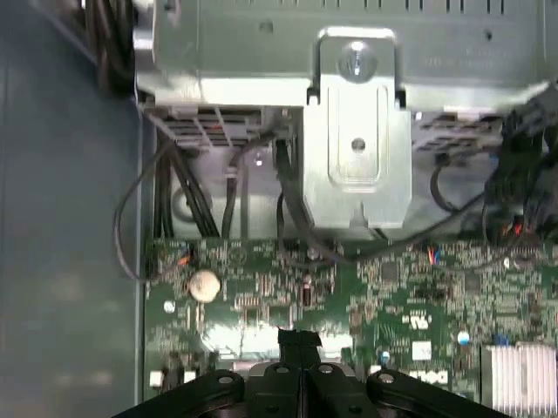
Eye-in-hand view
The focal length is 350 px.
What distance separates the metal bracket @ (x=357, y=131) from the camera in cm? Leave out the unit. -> 15.3
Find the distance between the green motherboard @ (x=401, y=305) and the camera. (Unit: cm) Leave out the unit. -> 23.5
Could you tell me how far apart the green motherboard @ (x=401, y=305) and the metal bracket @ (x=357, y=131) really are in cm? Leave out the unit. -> 13.8
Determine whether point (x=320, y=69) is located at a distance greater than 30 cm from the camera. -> No.
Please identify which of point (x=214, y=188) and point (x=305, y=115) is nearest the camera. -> point (x=305, y=115)
